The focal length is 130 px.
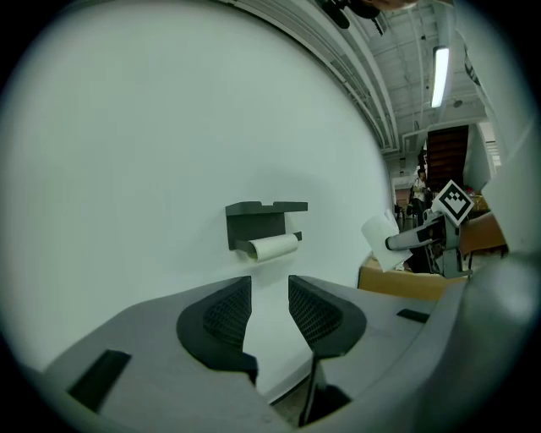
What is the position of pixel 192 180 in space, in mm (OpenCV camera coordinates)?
(-166, -71, 236)

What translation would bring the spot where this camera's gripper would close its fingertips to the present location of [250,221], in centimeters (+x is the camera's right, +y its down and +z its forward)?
(-6.0, -3.5, 19.4)

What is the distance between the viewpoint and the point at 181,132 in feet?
0.713

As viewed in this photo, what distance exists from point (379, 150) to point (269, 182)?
359.3cm

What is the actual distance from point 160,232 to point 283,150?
1.323 feet

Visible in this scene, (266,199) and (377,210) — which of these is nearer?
(266,199)

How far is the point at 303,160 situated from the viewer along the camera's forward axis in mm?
449

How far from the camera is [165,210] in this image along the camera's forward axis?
0.671ft

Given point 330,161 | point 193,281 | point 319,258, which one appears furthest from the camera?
point 330,161

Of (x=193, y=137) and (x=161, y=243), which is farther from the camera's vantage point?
(x=193, y=137)

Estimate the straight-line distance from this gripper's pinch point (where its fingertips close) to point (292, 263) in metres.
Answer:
0.312

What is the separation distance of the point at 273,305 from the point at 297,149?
0.538 m

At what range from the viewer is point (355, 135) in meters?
0.986

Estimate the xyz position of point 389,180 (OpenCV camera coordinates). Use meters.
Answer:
(3.464, -1.007, 2.922)

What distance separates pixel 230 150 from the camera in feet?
0.939

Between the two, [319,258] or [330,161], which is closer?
[319,258]

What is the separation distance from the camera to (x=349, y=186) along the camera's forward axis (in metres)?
0.726

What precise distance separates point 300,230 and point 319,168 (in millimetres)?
287

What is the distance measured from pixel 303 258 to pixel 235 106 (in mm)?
534

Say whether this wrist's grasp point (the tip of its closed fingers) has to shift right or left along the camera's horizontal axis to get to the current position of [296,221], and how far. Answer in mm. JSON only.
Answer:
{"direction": "right", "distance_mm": 71}

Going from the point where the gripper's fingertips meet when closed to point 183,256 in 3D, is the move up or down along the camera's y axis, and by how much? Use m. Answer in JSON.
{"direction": "down", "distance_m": 0.032}

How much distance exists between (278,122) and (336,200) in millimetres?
445

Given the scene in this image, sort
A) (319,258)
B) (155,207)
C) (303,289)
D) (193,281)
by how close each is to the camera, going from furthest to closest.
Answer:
(319,258), (193,281), (155,207), (303,289)

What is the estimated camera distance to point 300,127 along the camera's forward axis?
45.7 centimetres

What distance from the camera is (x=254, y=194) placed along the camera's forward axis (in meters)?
0.323

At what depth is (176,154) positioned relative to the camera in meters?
0.215

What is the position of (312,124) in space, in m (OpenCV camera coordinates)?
(0.190, -0.425, 0.516)
